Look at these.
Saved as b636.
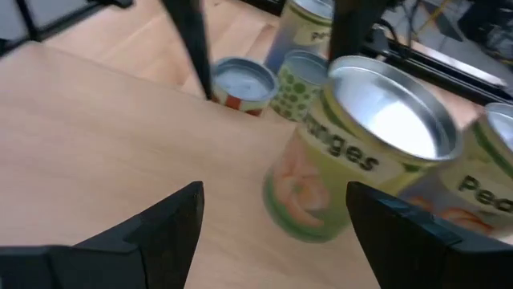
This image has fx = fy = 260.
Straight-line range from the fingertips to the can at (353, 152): 3.7cm.
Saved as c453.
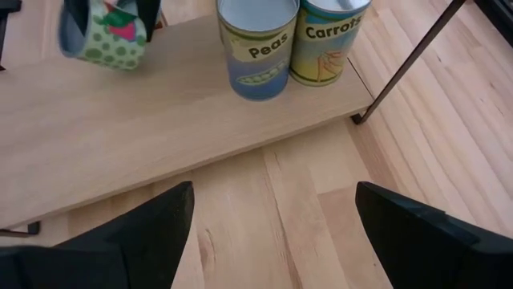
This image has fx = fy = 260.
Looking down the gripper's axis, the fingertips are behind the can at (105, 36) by 16.4cm.
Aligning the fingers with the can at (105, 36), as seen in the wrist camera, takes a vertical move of 6.7cm up.
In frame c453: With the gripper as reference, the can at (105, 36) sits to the left.
